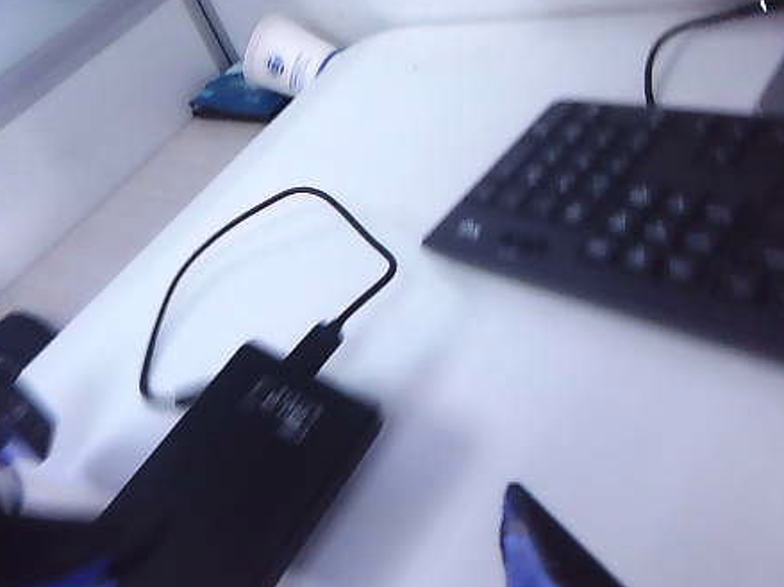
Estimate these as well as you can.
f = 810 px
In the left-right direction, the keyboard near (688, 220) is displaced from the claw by eight inches to the right.
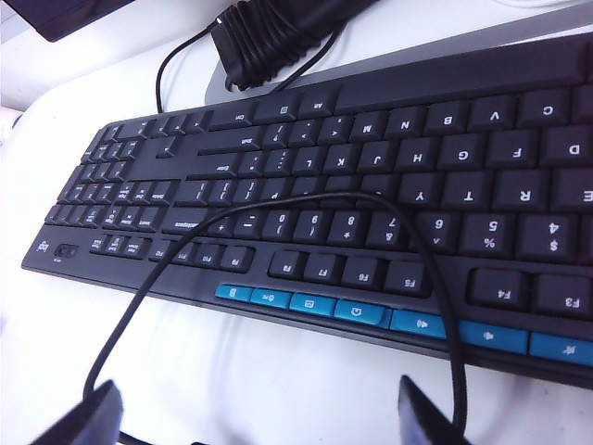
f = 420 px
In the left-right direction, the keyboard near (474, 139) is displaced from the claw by three inches to the right.
